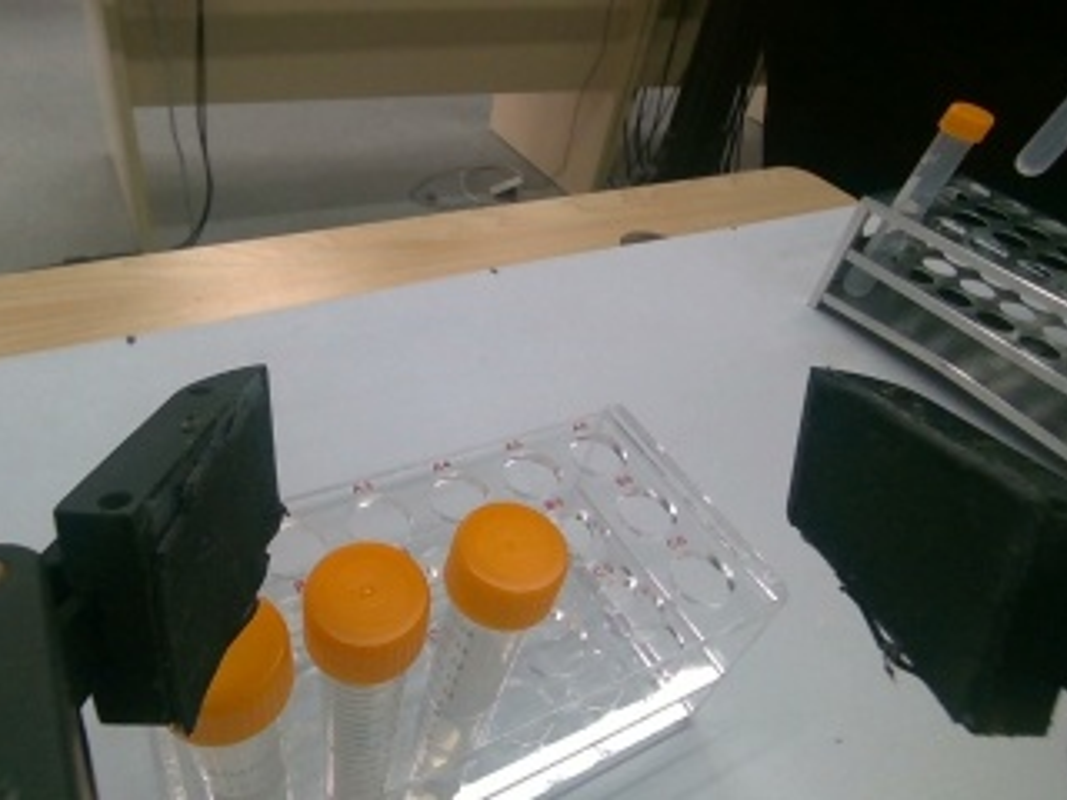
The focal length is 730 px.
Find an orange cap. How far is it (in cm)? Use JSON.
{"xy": [505, 561], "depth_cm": 12.4}
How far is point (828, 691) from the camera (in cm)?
25.0
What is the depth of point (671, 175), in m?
1.561
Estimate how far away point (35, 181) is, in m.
1.764
